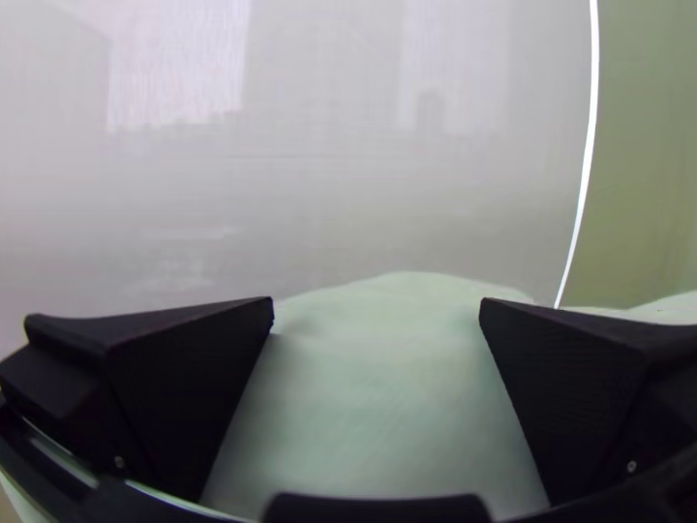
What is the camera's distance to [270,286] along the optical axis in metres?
0.394

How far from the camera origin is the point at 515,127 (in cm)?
40.2

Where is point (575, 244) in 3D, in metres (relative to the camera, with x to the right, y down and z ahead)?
(0.432, -0.021, 0.530)

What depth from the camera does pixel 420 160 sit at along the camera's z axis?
38.4 cm

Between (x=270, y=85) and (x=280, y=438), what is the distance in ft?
1.090

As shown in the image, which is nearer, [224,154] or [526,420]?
[526,420]

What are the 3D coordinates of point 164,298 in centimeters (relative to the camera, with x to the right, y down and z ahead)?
(-22.6, 5.1, 36.1)

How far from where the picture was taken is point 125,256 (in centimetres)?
33.0

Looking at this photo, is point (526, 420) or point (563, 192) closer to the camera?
point (526, 420)

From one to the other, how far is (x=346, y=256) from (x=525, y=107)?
33.3cm

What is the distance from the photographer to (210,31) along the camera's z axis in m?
0.264

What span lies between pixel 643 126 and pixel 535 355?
0.713m

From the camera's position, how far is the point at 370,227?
400mm

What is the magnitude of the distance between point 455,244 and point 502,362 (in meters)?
0.377

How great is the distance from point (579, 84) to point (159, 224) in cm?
65.9

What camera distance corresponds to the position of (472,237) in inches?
17.69

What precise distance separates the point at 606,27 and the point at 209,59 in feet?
2.200

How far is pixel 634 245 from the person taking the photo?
21.63 inches

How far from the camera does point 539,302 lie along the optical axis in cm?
55.4

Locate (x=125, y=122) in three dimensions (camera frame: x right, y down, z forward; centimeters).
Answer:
(-24.7, -13.9, 27.7)

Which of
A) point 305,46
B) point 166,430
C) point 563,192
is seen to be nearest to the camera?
point 166,430

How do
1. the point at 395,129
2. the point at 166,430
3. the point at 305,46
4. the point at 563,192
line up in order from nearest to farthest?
1. the point at 166,430
2. the point at 305,46
3. the point at 395,129
4. the point at 563,192

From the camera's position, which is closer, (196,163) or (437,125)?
(196,163)
